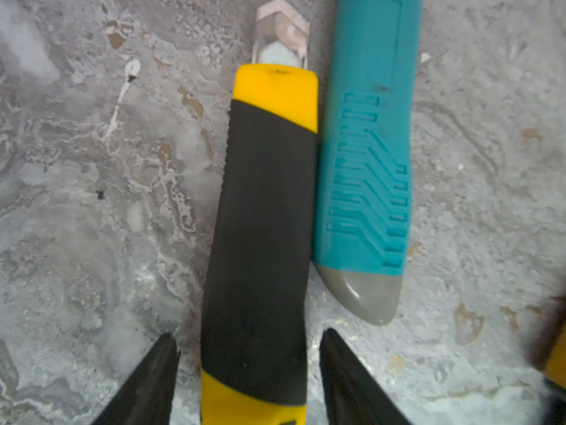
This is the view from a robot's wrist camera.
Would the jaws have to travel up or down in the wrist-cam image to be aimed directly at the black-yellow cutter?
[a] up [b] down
a
